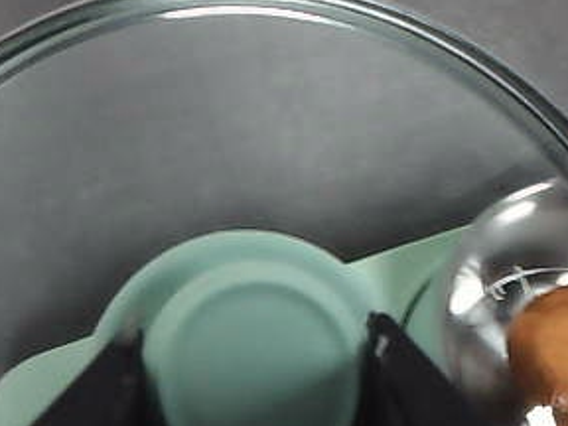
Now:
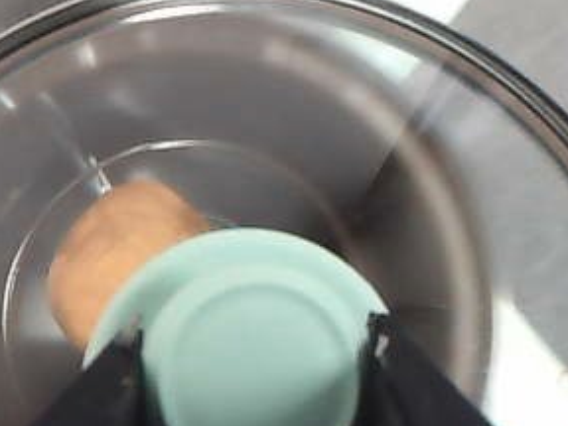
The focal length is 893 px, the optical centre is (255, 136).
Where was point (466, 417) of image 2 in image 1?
on the gripper
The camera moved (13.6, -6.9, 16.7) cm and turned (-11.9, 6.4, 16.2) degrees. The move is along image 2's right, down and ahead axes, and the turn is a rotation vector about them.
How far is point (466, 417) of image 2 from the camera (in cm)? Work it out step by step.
In image 1: it moves with the camera, so can't triangulate
Depth by eye ≈ 9.3 cm
